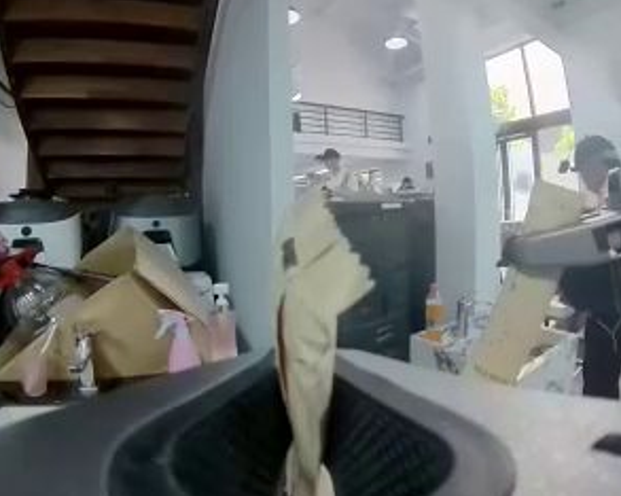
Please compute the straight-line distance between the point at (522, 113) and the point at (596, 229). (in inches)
Looks like 212.9 in.
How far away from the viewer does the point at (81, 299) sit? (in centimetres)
Its depth is about 100.2 cm.
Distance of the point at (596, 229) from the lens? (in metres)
Estimated at 0.194 m.
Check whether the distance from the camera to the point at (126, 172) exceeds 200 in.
no
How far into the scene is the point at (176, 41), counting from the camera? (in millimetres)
Somewhere near 1692 mm.
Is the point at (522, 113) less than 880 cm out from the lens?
yes
